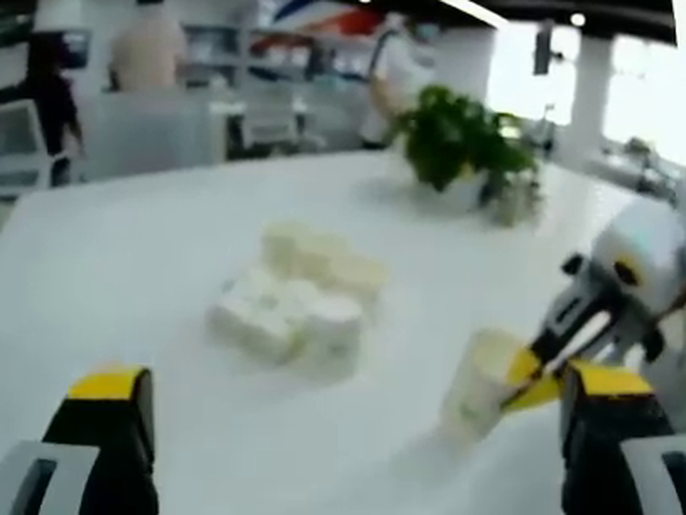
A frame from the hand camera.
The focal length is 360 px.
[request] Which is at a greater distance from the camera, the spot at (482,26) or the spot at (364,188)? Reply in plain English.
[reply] The spot at (482,26) is more distant.
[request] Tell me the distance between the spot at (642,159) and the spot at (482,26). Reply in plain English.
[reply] Straight line: 384.4cm.
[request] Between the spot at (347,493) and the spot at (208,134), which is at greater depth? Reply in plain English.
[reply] The spot at (208,134).
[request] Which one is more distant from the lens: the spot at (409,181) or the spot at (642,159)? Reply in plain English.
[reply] The more distant is the spot at (642,159).
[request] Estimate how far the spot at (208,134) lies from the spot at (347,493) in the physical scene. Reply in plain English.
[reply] approx 108.4cm
